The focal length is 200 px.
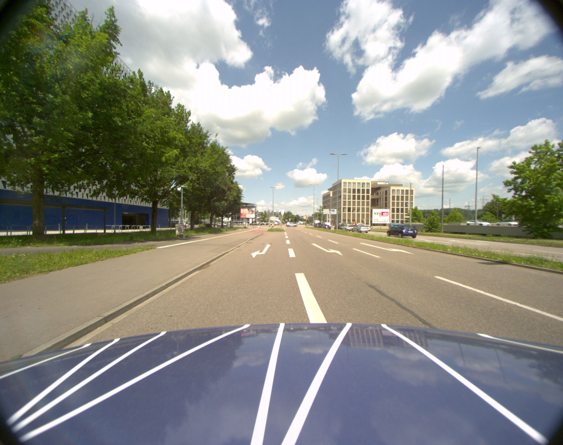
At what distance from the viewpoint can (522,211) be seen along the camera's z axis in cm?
2098

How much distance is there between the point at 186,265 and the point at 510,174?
32.6m

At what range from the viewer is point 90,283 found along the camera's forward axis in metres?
5.06

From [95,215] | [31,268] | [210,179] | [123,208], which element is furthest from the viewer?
[123,208]

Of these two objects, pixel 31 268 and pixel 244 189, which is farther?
pixel 244 189

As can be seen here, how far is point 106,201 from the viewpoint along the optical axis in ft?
100

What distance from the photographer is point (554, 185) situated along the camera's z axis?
2002 cm

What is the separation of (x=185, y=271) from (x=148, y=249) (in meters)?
4.61

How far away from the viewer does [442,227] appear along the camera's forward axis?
3241 centimetres

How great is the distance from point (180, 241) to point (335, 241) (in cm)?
1272

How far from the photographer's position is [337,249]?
12.2 m

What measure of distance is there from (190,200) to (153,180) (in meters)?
6.02

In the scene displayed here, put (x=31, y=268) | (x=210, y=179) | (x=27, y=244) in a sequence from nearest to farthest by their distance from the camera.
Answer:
(x=31, y=268)
(x=27, y=244)
(x=210, y=179)

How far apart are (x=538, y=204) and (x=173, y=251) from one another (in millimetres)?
33609

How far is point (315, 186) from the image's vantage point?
54750 millimetres

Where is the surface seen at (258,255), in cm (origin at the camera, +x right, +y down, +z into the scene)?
(-123, 162, 1027)

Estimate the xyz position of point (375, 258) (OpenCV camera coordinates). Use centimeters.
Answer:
(426, 152, 908)

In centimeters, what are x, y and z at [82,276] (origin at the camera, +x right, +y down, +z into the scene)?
(-569, 147, 563)

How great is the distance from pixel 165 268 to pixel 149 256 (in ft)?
8.64

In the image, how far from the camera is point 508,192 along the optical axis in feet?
73.7

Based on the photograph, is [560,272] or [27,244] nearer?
[560,272]

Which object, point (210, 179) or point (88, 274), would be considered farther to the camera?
point (210, 179)

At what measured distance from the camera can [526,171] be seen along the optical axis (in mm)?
21160
